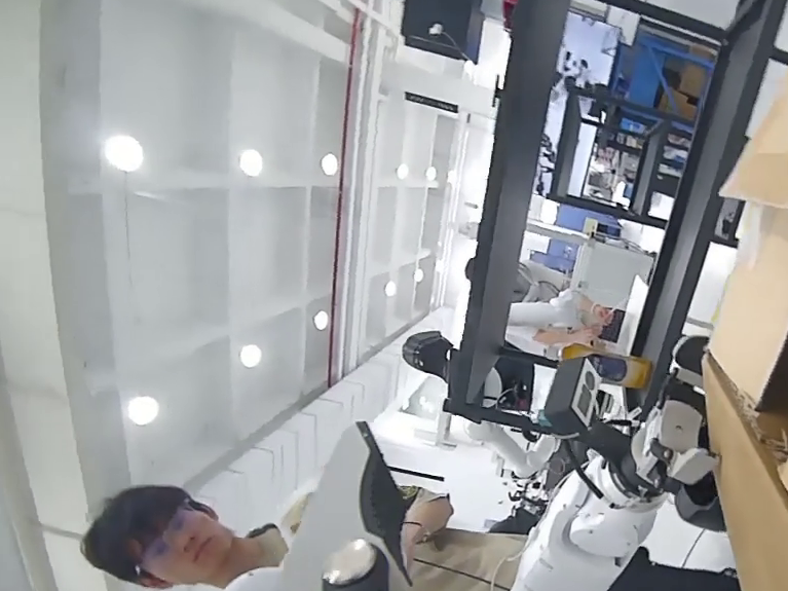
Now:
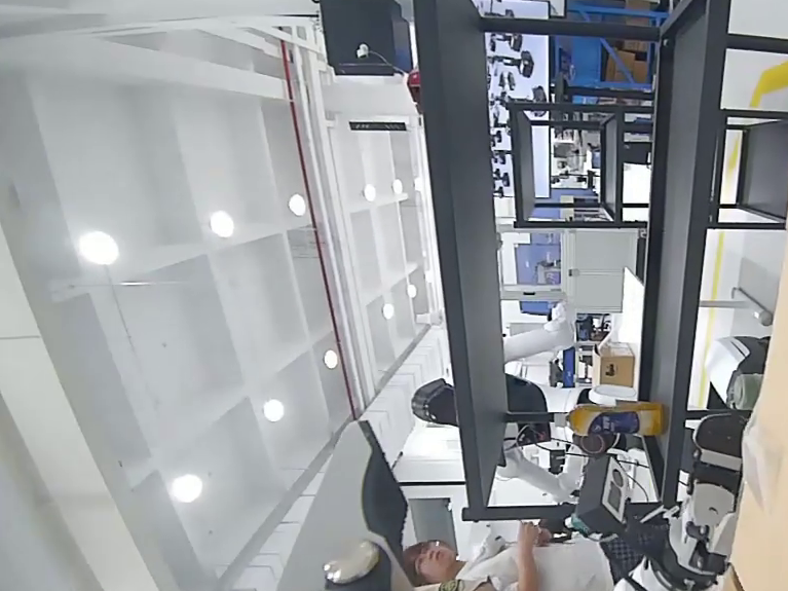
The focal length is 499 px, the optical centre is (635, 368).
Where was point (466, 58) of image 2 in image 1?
[553, 17]
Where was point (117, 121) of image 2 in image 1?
[181, 42]
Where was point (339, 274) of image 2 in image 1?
[350, 239]
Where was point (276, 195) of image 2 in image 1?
[311, 151]
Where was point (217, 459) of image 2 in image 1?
[180, 390]
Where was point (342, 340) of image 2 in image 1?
[337, 305]
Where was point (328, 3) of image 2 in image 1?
out of view
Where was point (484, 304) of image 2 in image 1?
[512, 225]
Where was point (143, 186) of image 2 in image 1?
[187, 108]
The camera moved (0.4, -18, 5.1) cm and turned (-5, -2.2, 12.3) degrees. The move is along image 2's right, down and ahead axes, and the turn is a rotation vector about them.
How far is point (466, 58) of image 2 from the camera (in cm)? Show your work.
In image 1: (553, 17)
Lens distortion: too large to triangulate
Depth ~ 70.3 cm
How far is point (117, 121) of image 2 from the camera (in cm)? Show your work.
In image 1: (181, 42)
Lens distortion: too large to triangulate
Depth ~ 330.9 cm
